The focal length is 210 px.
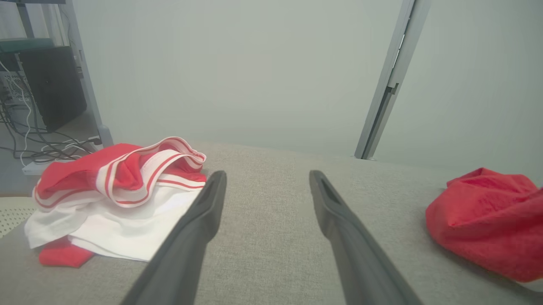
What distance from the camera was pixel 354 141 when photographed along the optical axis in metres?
0.714

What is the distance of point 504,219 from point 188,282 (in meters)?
0.288

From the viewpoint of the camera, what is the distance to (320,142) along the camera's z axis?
723 mm

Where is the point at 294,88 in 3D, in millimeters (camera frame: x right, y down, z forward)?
(68, -226, 642)

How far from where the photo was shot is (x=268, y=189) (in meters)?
0.306

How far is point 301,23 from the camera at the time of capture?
0.557 m

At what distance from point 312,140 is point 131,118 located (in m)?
0.643

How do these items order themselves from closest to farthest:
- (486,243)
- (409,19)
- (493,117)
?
(486,243)
(409,19)
(493,117)

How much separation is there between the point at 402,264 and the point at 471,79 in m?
0.686

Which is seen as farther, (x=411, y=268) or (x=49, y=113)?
(x=49, y=113)

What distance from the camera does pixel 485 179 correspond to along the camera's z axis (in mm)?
243

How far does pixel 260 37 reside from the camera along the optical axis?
0.580 meters

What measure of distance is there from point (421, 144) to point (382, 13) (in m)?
0.432

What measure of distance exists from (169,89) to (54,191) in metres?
0.562

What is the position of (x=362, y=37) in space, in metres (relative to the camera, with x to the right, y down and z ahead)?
(0.248, -0.343, 0.563)

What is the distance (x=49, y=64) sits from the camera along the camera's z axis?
1083 mm

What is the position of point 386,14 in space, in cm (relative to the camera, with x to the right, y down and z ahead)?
(30.2, -38.9, 53.4)

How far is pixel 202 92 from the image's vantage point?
666mm

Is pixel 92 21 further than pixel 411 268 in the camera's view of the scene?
Yes

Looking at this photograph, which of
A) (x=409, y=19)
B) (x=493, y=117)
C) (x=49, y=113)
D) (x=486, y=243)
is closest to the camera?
(x=486, y=243)

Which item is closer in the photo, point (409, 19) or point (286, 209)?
point (286, 209)

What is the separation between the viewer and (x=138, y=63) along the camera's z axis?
63.4 cm

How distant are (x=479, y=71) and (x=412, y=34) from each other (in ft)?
0.777
